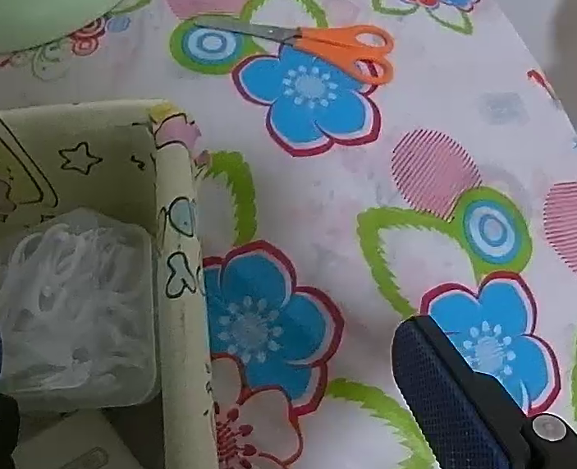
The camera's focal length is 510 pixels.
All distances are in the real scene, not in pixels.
d(the spot at (99,169), the spot at (286,33))	185 mm
closest between the spot at (286,33) and the spot at (99,169)	the spot at (99,169)
nearer item, the spot at (455,303) vs the spot at (297,9)	the spot at (455,303)
